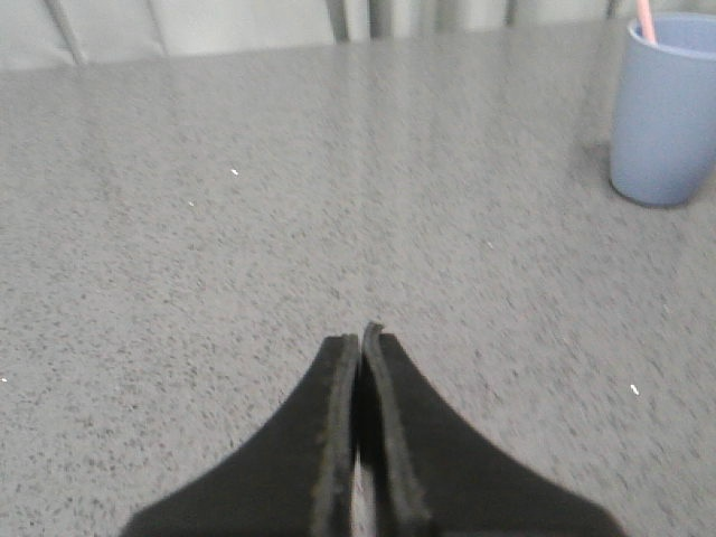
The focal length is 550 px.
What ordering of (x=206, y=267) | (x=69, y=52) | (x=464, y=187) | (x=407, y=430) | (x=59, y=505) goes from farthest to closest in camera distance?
(x=69, y=52)
(x=464, y=187)
(x=206, y=267)
(x=59, y=505)
(x=407, y=430)

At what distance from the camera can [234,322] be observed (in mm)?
298

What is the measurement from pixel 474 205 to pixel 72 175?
1.014ft

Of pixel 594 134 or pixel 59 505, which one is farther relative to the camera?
pixel 594 134

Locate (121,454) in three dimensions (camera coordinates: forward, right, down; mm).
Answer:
(238, -102, 91)

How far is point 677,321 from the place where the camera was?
29.2 cm

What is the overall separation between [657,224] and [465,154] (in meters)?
0.147

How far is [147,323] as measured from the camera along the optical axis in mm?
300

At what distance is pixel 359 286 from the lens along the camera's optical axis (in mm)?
319

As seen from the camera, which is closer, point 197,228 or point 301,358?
point 301,358

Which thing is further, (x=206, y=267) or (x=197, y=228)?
(x=197, y=228)

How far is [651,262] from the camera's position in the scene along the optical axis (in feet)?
1.081

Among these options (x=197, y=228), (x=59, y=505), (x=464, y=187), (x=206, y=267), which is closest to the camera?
(x=59, y=505)

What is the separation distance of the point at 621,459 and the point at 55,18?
64.7cm

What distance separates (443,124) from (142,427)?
1.139 feet

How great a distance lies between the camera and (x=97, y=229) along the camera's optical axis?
0.371 meters

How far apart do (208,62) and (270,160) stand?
0.245m

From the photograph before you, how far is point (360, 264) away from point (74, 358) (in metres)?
0.162

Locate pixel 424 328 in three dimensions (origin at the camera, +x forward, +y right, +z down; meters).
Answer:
(0.292, 0.035, 0.045)

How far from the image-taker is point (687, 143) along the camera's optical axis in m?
0.333

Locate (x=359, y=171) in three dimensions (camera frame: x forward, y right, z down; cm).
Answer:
(42.3, 0.1, -5.6)

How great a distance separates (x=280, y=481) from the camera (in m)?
0.065

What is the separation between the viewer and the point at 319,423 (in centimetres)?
8.1
